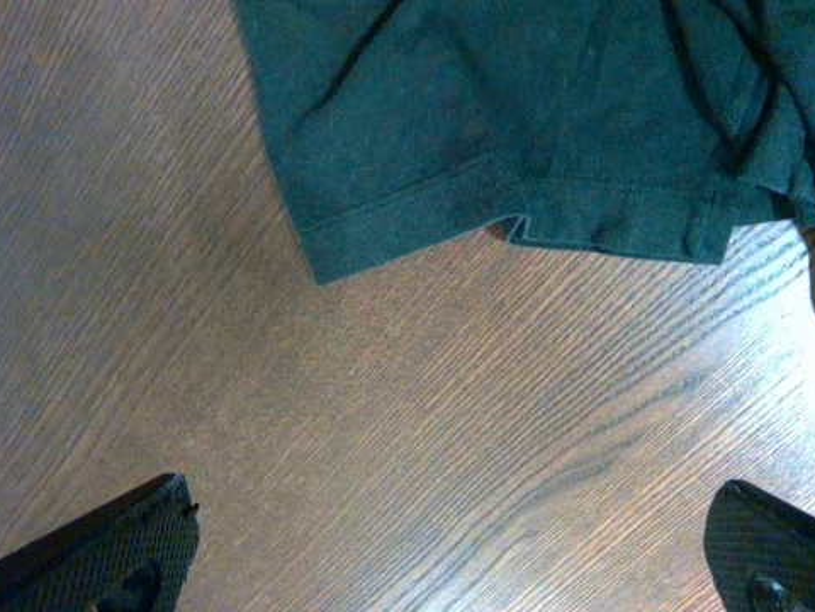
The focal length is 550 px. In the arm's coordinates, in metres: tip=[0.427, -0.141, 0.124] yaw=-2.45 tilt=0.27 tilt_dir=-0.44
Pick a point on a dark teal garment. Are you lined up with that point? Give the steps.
Dark teal garment: pixel (627, 126)
Spot straight below the gripper: (489, 330)
Gap right in the picture ~ 0.048 m
Gap up in the picture ~ 0.078 m
Picture right, in the arm's axes = (cos(yaw), sin(yaw)) = (cos(-2.45), sin(-2.45)) = (-0.770, -0.638)
Picture up, in the arm's axes = (-sin(yaw), cos(yaw)) = (0.638, -0.770)
Move = gap right * picture right + gap up * picture up = 0.048 * (-0.770, -0.638) + 0.078 * (0.638, -0.770) = (0.013, -0.091) m
Target = tip + move = (0.427, -0.141) + (0.013, -0.091) = (0.440, -0.232) m
Length of the move = sqrt(0.013**2 + (-0.091)**2) = 0.092 m
Lined up (within 0.02 m)? 0.092 >= 0.02, so no
